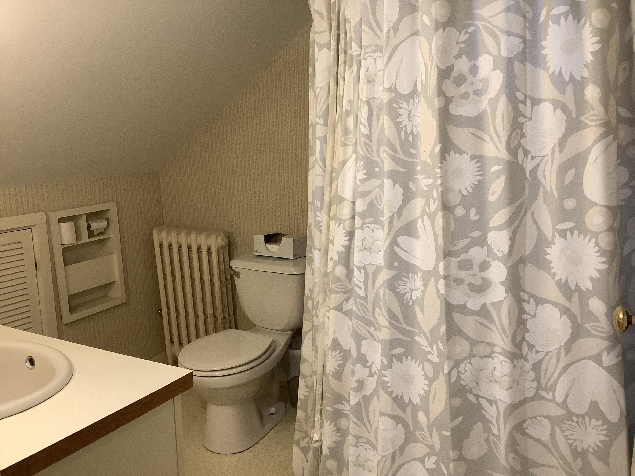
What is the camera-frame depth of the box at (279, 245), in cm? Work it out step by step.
Edge pixels: (253, 244), (306, 247)
Real size across the line of sight ≈ 25.7 cm
Apparent size = sqrt((306 - 253)^2 + (247 - 244)^2) = 53 px
Focal length ≈ 570 px
Distance from the camera = focal length * real size / apparent size = 570 * 25.7 / 53 = 276.4 cm
